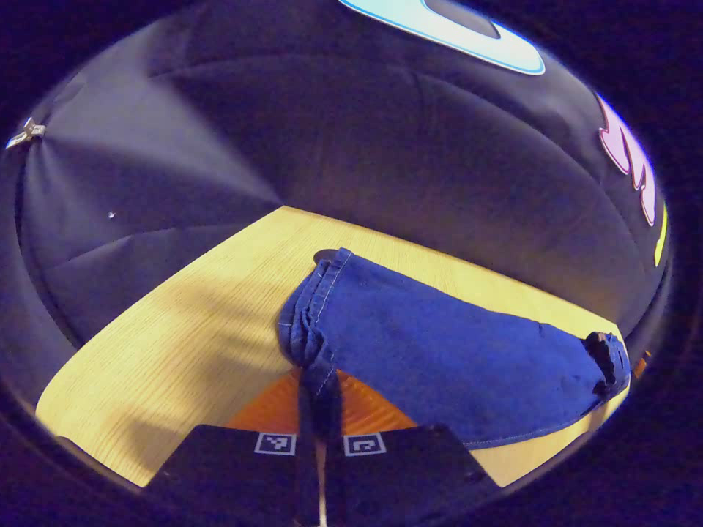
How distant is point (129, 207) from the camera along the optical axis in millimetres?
262

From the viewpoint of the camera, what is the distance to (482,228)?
0.319 metres

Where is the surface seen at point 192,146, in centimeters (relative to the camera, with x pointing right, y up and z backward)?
(-24.4, 21.7, -26.7)

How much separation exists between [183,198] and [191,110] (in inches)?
7.11

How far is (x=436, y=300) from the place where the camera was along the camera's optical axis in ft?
0.793

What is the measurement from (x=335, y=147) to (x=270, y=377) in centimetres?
30.2

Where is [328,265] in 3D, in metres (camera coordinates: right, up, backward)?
(-0.025, -0.002, -0.252)

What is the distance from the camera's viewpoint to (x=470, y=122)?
0.664ft

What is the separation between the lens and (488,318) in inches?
9.26

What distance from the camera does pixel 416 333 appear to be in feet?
0.654

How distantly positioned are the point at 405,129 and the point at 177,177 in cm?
35.6

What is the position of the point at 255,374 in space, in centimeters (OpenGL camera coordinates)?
(-6.4, -8.7, -13.5)

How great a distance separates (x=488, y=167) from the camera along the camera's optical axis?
24.2 cm

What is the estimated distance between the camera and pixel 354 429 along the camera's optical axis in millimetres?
69

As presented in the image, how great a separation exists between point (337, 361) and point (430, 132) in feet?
0.949

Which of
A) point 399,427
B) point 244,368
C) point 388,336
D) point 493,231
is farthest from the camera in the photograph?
point 493,231

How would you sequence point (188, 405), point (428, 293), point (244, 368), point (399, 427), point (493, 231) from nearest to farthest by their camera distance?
point (399, 427) → point (188, 405) → point (244, 368) → point (428, 293) → point (493, 231)

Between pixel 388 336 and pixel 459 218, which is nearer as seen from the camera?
pixel 388 336

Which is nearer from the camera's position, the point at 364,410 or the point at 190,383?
the point at 364,410

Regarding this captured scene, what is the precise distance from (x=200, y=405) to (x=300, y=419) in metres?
0.084

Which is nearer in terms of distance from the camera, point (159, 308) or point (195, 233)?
point (159, 308)

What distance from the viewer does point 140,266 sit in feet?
0.999

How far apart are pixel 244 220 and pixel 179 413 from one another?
37.6 centimetres
